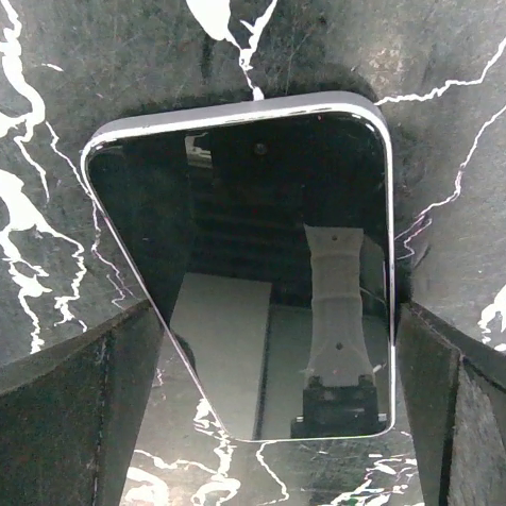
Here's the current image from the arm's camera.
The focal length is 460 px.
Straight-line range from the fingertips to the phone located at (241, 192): 0.051 m.
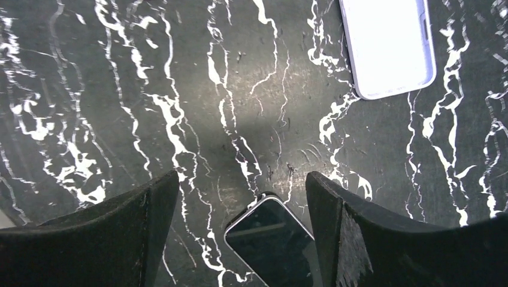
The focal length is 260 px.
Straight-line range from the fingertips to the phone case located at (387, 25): 0.218 m.
